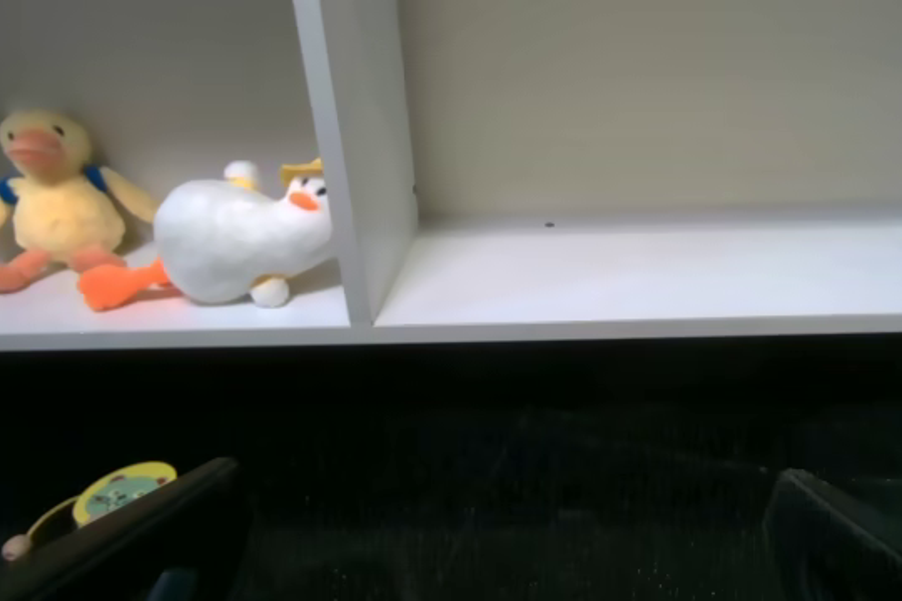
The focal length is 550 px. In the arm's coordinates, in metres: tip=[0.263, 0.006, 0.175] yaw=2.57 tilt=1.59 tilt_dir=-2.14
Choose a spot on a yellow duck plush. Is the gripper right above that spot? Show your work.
Yellow duck plush: at (55, 197)
Spot straight below the gripper: below the image
Offset right in the image ≈ -0.325 m
Offset up in the image ≈ 0.293 m
Image right, in the arm's axes = (cos(yaw), sin(yaw)) = (cos(2.57), sin(2.57)) = (-0.841, 0.541)
Image up, in the arm's axes = (-sin(yaw), cos(yaw)) = (-0.541, -0.841)
Move = offset right × image right + offset up × image up = -0.325 × (-0.841, 0.541) + 0.293 × (-0.541, -0.841) = (0.115, -0.422) m
Goal = tip + move = (0.263, 0.006) + (0.115, -0.422) = (0.378, -0.416) m
Length of the move = √(0.115² + (-0.422)²) = 0.437 m
Lined up (within 0.02 m)? 0.437 ≥ 0.02, so no
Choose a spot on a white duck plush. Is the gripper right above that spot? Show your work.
White duck plush: at (238, 239)
Spot straight below the gripper: below the image
Offset right in the image ≈ -0.171 m
Offset up in the image ≈ 0.235 m
Image right, in the arm's axes = (cos(yaw), sin(yaw)) = (cos(2.57), sin(2.57)) = (-0.841, 0.541)
Image up, in the arm's axes = (-sin(yaw), cos(yaw)) = (-0.541, -0.841)
Move = offset right × image right + offset up × image up = -0.171 × (-0.841, 0.541) + 0.235 × (-0.541, -0.841) = (0.017, -0.290) m
Goal = tip + move = (0.263, 0.006) + (0.017, -0.290) = (0.280, -0.284) m
Length of the move = √(0.017² + (-0.290)²) = 0.290 m
Lined up (within 0.02 m)? 0.290 ≥ 0.02, so no
